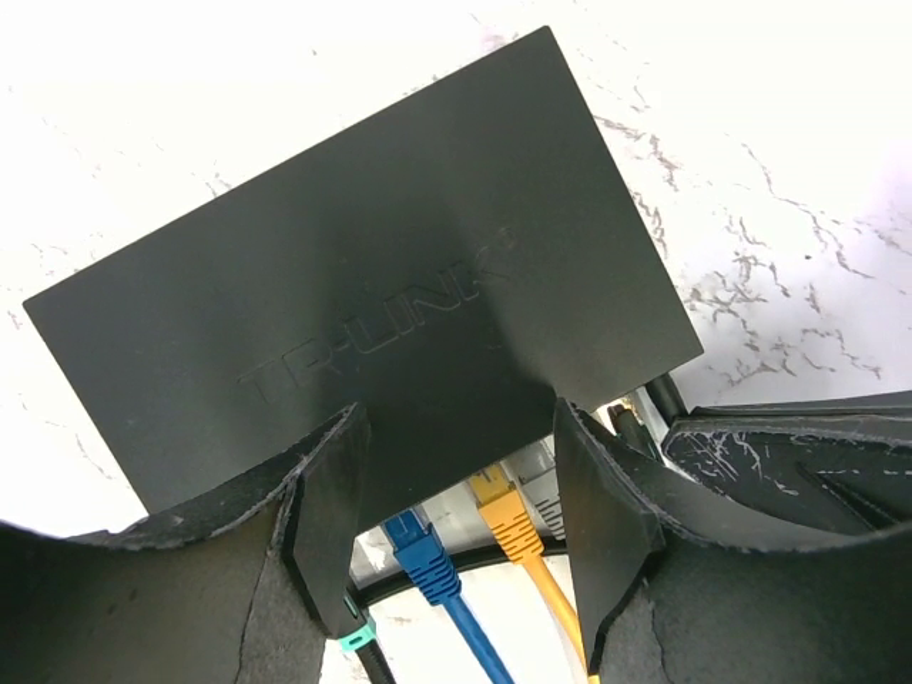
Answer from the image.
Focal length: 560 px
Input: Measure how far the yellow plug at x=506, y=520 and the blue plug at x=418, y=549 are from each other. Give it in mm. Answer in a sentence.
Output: It's about 27 millimetres.
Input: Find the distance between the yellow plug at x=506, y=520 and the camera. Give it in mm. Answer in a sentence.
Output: The depth is 165 millimetres.
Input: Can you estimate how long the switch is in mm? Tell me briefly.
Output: Roughly 157 millimetres at its longest.
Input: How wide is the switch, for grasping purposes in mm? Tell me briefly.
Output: roughly 97 millimetres
